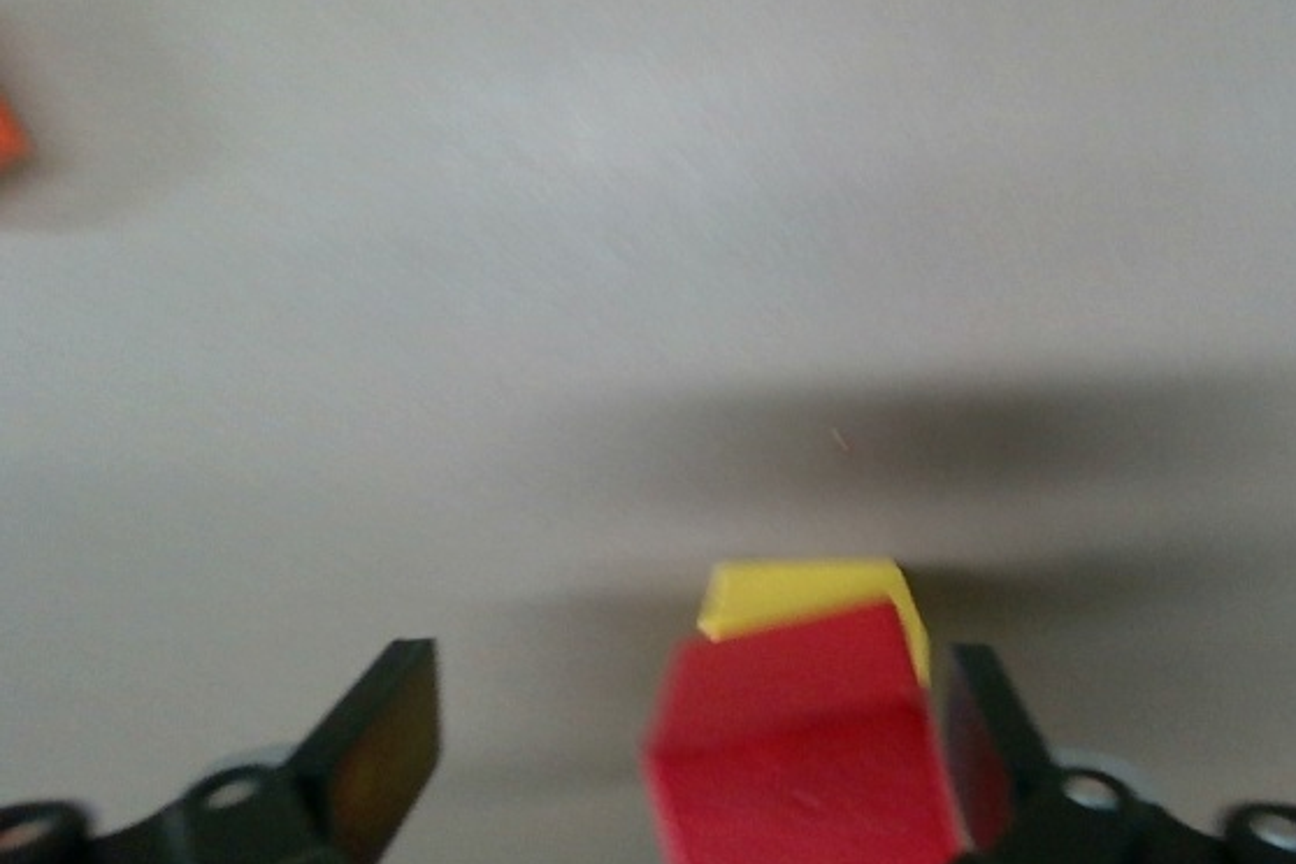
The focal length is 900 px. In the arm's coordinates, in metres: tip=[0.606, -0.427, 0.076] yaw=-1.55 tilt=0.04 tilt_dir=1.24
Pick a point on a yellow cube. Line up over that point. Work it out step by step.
Yellow cube: at (751, 593)
Spot straight below the gripper: (724, 538)
Offset right in the image ~ 0.007 m
Offset up in the image ~ -0.013 m
Image right, in the arm's axes = (cos(yaw), sin(yaw)) = (cos(-1.55), sin(-1.55)) = (0.021, -1.000)
Image up, in the arm's axes = (-sin(yaw), cos(yaw)) = (1.000, 0.021)
Move = offset right * image right + offset up * image up = 0.007 * (0.021, -1.000) + (-0.013) * (1.000, 0.021) = (-0.013, -0.007) m
Goal = tip + move = (0.606, -0.427) + (-0.013, -0.007) = (0.593, -0.434) m
Distance to move = sqrt((-0.013)**2 + (-0.007)**2) = 0.015 m
Lined up to begin with (within 0.02 m)? 0.015 < 0.02, so yes
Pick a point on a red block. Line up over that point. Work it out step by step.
Red block: at (793, 758)
Spot straight below the gripper: (724, 538)
Offset right in the image ~ 0.017 m
Offset up in the image ~ -0.025 m
Image right, in the arm's axes = (cos(yaw), sin(yaw)) = (cos(-1.55), sin(-1.55)) = (0.021, -1.000)
Image up, in the arm's axes = (-sin(yaw), cos(yaw)) = (1.000, 0.021)
Move = offset right * image right + offset up * image up = 0.017 * (0.021, -1.000) + (-0.025) * (1.000, 0.021) = (-0.025, -0.018) m
Goal = tip + move = (0.606, -0.427) + (-0.025, -0.018) = (0.581, -0.445) m
Distance to move = sqrt((-0.025)**2 + (-0.018)**2) = 0.031 m
Lined up to begin with (within 0.02 m)? 0.031 >= 0.02, so no
